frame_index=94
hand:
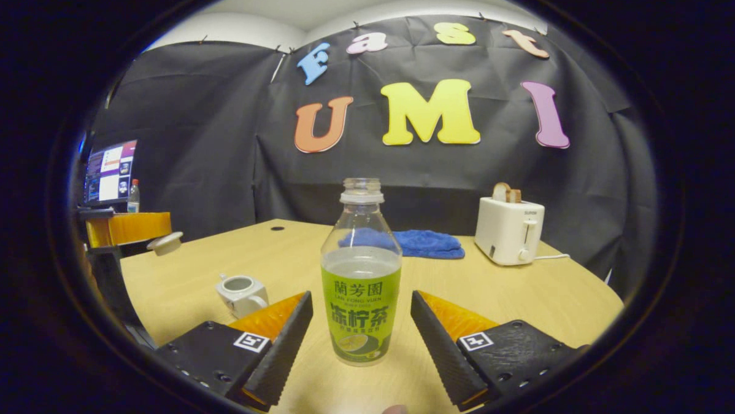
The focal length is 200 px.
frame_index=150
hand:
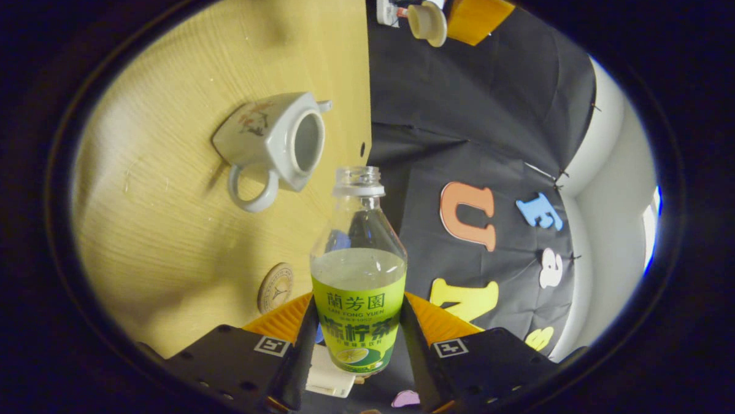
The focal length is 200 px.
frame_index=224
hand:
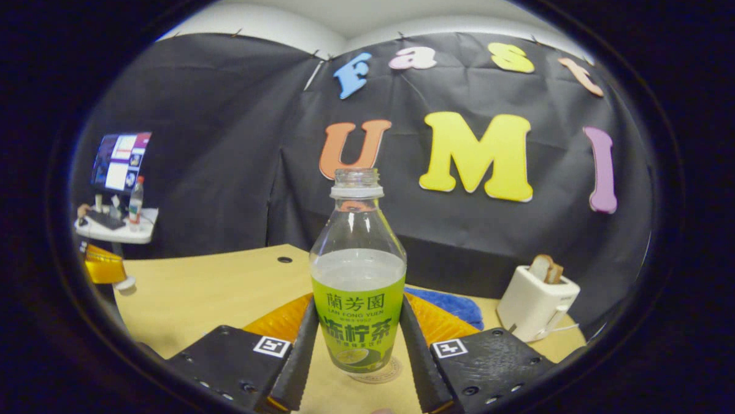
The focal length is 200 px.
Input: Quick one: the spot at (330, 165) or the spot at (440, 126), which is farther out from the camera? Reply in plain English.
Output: The spot at (330, 165) is deeper.
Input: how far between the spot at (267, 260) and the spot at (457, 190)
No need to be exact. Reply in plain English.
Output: About 28 inches.
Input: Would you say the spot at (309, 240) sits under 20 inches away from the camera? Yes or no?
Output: No
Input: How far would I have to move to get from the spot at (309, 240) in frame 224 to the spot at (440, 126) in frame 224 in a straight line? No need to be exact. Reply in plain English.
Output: Roughly 29 inches.
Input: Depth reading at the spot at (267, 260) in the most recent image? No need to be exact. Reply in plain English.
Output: Somewhere near 25 inches.
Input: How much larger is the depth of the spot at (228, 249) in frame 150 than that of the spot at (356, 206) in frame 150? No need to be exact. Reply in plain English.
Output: 2 inches.
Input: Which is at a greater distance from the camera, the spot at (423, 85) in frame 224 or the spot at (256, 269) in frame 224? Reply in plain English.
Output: The spot at (423, 85) in frame 224 is further.
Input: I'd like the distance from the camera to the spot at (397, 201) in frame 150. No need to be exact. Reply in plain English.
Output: That's 30 inches.
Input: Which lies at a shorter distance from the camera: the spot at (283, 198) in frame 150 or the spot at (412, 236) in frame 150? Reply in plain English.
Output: The spot at (283, 198) in frame 150.
